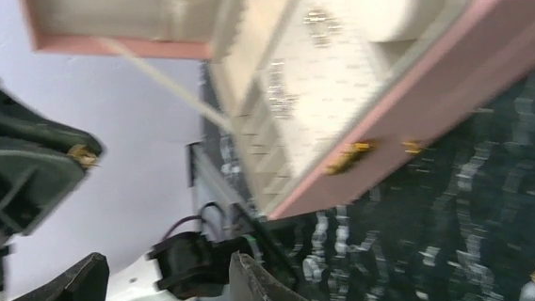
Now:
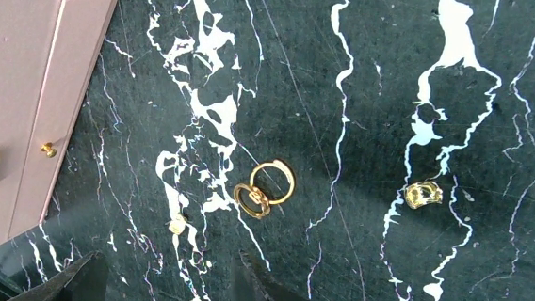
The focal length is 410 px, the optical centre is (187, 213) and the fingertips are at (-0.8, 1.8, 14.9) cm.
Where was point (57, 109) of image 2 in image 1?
[450, 111]
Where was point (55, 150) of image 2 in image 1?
[417, 147]
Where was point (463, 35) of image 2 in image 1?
out of view
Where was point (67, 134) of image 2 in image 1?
[437, 135]
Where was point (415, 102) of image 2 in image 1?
out of view
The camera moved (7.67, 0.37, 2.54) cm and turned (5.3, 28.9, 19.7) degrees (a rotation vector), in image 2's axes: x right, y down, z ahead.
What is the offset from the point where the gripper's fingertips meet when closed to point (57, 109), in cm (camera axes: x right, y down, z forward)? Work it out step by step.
Match in image 1: (450, 111)
Lens distortion: small
Without the rotation = (450, 111) rotated by (-5.3, -28.9, -19.7) degrees = (181, 125)
Shift in x = 181 - 57 = 124 px
Pixels from centre = 181 - 187 = -6 px
Depth = (focal length * move right - pixels from centre * move ahead) / shift = (410 * 7.67 - (-6) * 2.54) / 124 = (3144.7 - (-15.24)) / 124 = 3159.94 / 124 = 25.5 cm
Right of the camera = (x - centre x) * depth / focal length = (57 - 187) * 25.5 / 410 = -8.1 cm
Down from the camera = (y - centre y) * depth / focal length = (109 - 213) * 25.5 / 410 = -6.5 cm
Offset = (right, down, depth) - fingertips = (-8.1, -6.5, 25.5) - (-0.8, 1.8, 14.9) = (-7.3, -8.3, 10.6) cm
Between the fingers? no
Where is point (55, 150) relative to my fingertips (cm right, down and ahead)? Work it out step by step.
Match in image 1: (417, 147)
Lens distortion: small
Without the rotation = (417, 147) rotated by (-5.3, -28.9, -19.7) degrees = (168, 160)
Shift in x = 168 - 55 = 113 px
Pixels from centre = 168 - 187 = -19 px
Depth = (focal length * move right - pixels from centre * move ahead) / shift = (410 * 7.67 - (-19) * 2.54) / 113 = (3144.7 - (-48.26)) / 113 = 3192.96 / 113 = 28.3 cm
Right of the camera = (x - centre x) * depth / focal length = (55 - 187) * 28.3 / 410 = -9.1 cm
Down from the camera = (y - centre y) * depth / focal length = (150 - 213) * 28.3 / 410 = -4.3 cm
Offset = (right, down, depth) - fingertips = (-9.1, -4.3, 28.3) - (-0.8, 1.8, 14.9) = (-8.3, -6.1, 13.4) cm
Between the fingers? no
